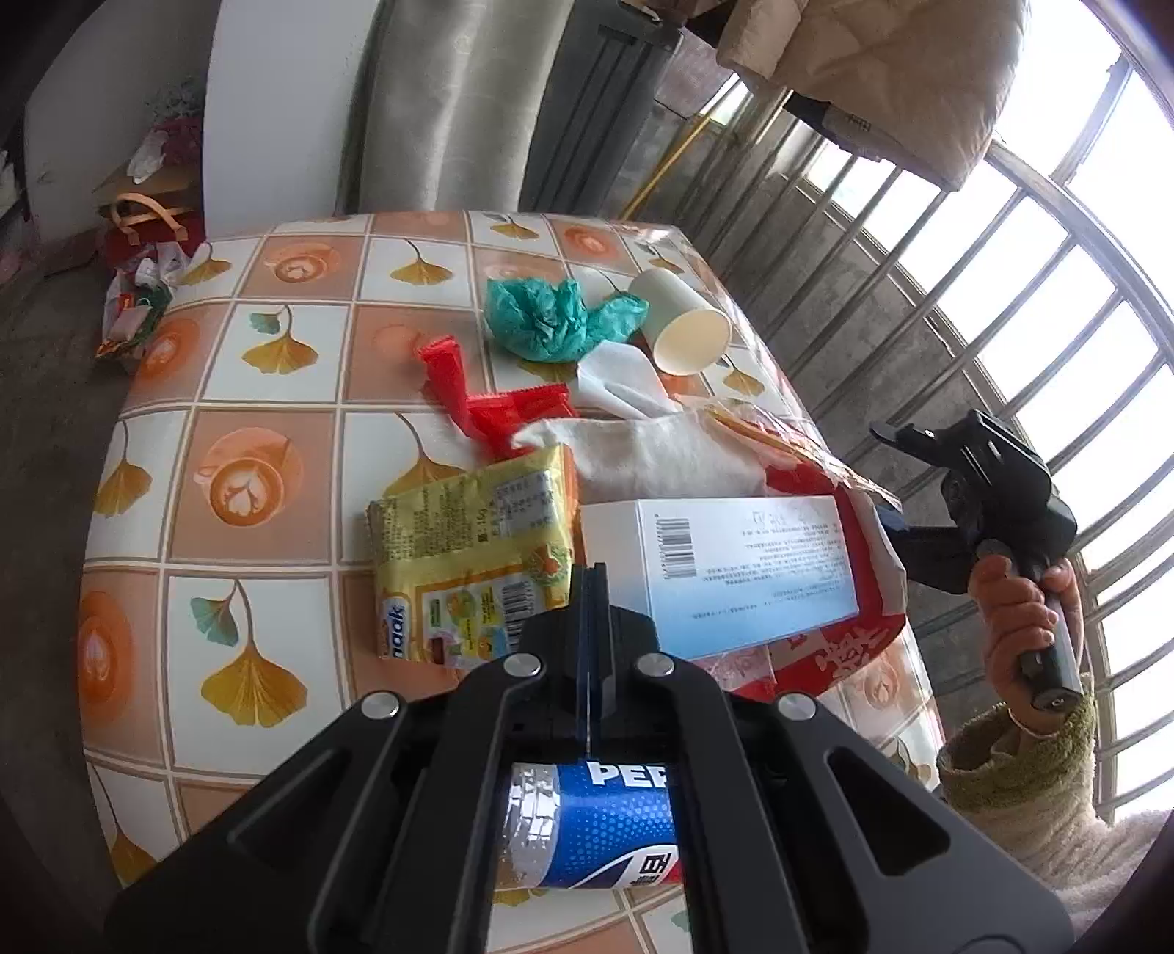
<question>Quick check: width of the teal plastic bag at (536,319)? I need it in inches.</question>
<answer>2.2 inches</answer>
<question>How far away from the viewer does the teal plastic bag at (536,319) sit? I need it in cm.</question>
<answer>28.5 centimeters</answer>
